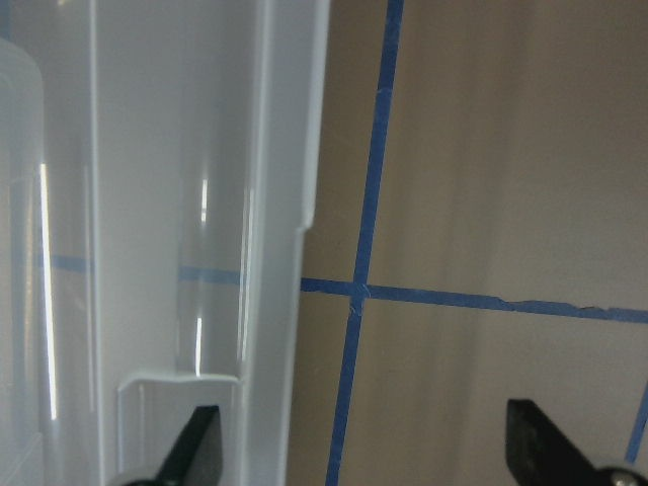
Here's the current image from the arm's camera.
A straight line from the surface at (165, 239) to the surface at (170, 125) would be 76 millimetres long.
Depth-wise, of the surface at (527, 379) and the surface at (170, 125), the nearer is the surface at (170, 125).
The depth of the surface at (165, 239) is 316 millimetres.
In the real scene, the surface at (272, 80) and the surface at (232, 377) are separated by 209 millimetres, point to point.
The distance between the lens and the surface at (272, 80) is 297 millimetres.
From where the picture was taken, the surface at (192, 223) is about 315 millimetres away.
